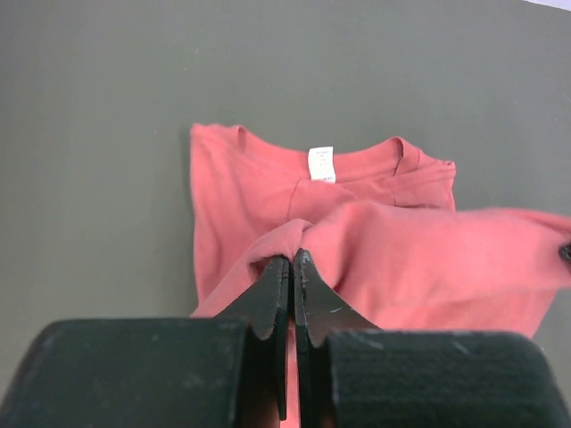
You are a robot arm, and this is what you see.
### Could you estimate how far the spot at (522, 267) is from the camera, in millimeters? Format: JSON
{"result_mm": 204}

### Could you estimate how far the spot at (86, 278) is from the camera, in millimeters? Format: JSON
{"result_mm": 259}

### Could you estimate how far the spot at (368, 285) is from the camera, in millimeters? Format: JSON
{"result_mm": 181}

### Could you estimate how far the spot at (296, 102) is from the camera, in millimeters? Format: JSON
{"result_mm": 348}

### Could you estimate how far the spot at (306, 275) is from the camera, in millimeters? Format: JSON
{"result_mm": 112}

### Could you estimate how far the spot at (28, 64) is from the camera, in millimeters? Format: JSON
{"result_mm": 293}

